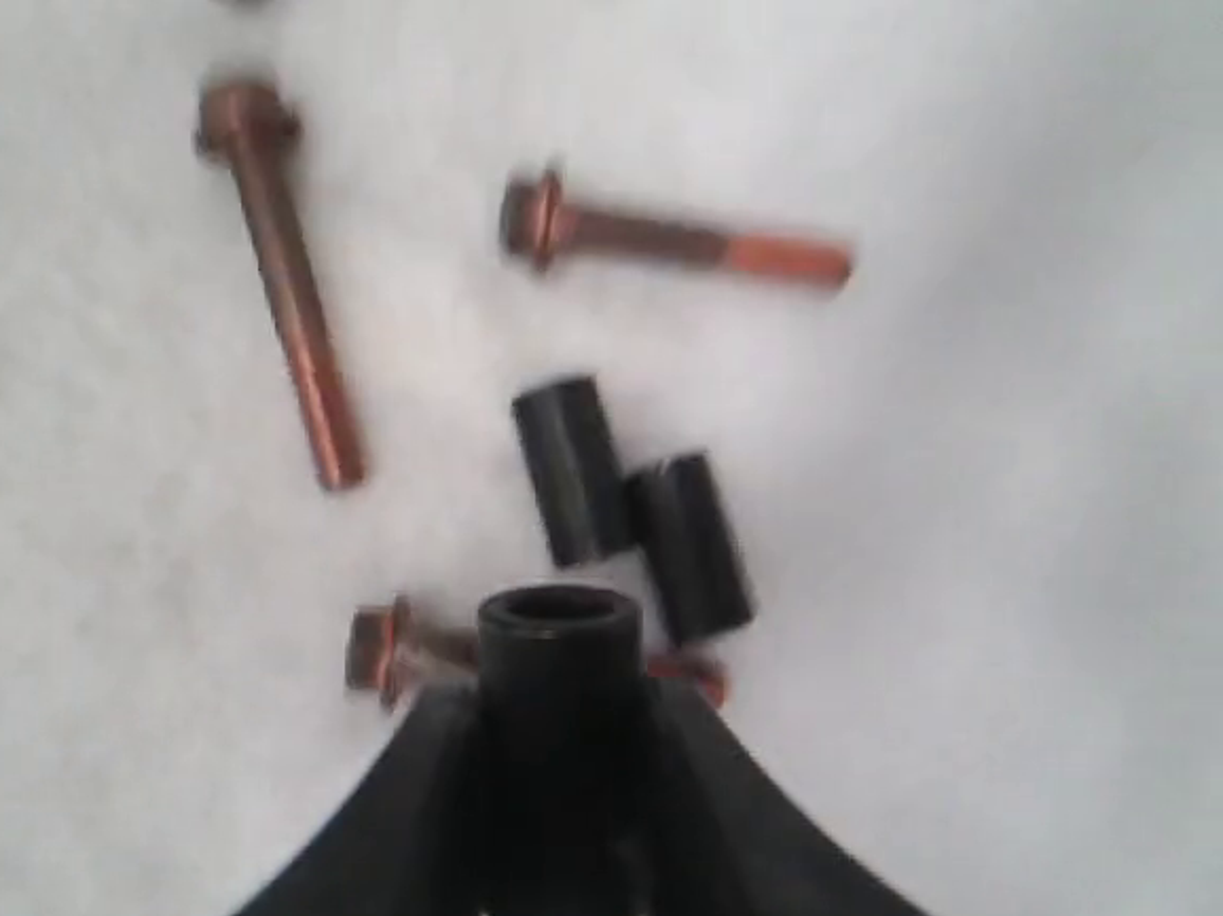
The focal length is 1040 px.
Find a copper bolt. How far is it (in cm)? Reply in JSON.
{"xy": [246, 127], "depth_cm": 17.6}
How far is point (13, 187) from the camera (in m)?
0.18
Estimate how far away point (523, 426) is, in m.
0.18
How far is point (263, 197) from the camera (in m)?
0.18
